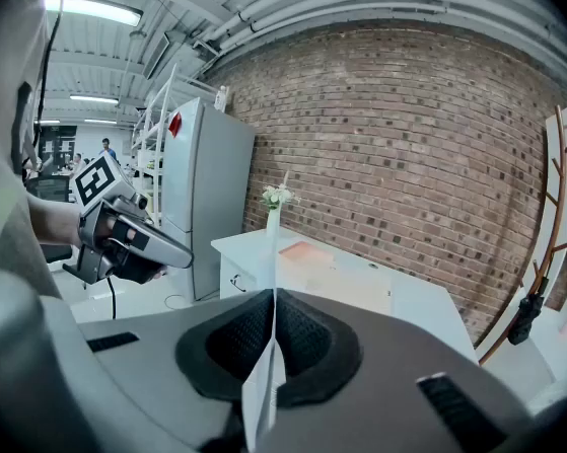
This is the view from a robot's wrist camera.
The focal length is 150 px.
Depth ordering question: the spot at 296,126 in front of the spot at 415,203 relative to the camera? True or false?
False.
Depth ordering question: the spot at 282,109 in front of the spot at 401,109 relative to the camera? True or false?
False.
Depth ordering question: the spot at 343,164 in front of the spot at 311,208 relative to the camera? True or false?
True.
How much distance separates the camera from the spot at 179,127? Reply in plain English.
About 79.1 centimetres.
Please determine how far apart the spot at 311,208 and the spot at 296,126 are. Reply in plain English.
Somewhere around 63.6 centimetres.
